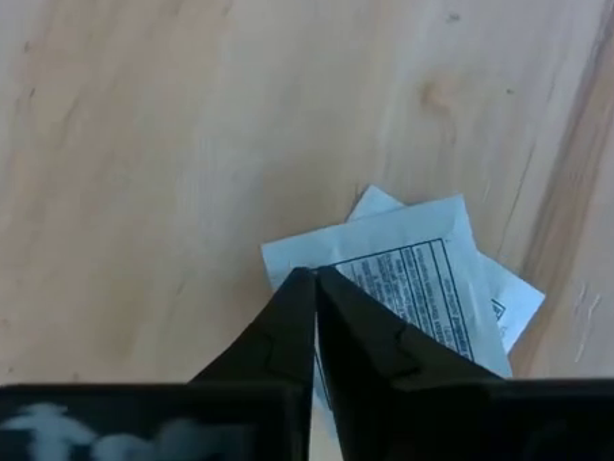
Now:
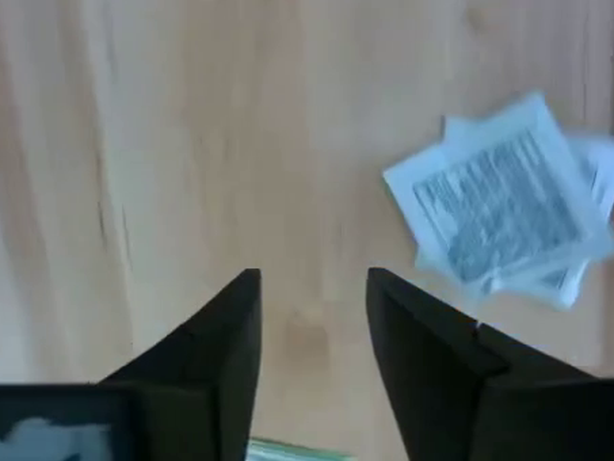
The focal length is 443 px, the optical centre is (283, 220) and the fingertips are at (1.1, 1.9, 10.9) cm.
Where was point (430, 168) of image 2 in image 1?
[321, 254]
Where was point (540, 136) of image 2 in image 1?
[454, 240]
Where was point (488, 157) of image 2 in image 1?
[391, 259]
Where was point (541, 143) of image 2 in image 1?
[454, 251]
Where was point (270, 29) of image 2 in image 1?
out of view
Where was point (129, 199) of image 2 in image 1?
out of view
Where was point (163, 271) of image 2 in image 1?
out of view
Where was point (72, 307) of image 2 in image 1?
out of view
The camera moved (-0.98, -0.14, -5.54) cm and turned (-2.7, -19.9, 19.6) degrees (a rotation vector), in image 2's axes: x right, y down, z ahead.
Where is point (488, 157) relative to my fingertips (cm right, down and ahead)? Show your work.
Same point in image 1: (391, 259)
Lens distortion: small
Without the rotation = (391, 259) rotated by (2.7, 19.9, -19.6) degrees = (579, 169)
Disparity in x = 579 − 488 = 91 px
Pixels from centre = 579 − 283 = 296 px
Depth = (focal length × move right − pixels from centre × move ahead) ÷ disparity = (443 × (-0.98) − 296 × (-5.54)) ÷ 91 = (-434.14 − (-1639.84)) ÷ 91 = 1205.7 ÷ 91 = 13.2 cm
Right of the camera = (x − centre x) × depth ÷ focal length = (488 − 283) × 13.2 ÷ 443 = 6.1 cm
Down from the camera = (y − centre y) × depth ÷ focal length = (157 − 220) × 13.2 ÷ 443 = -1.9 cm
From the fingertips = (right, down, depth) − fingertips = (6.1, -1.9, 13.2) − (1.1, 1.9, 10.9) = (5.0, -3.8, 2.3) cm
Would the fingertips close on that exact spot? no
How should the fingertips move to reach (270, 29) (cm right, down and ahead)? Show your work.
Same point in image 1: out of view, so can't triangulate
Depth by eye ≈ 14.8 cm
Right of the camera = (x − centre x) × depth ÷ focal length = (270 − 283) × 14.8 ÷ 443 = -0.4 cm
Down from the camera = (y − centre y) × depth ÷ focal length = (29 − 220) × 14.8 ÷ 443 = -6.4 cm
From the fingertips = (right, down, depth) − fingertips = (-0.4, -6.4, 14.8) − (1.1, 1.9, 10.9) = (-1.5, -8.3, 3.9) cm
Would the fingertips close on that exact spot? no
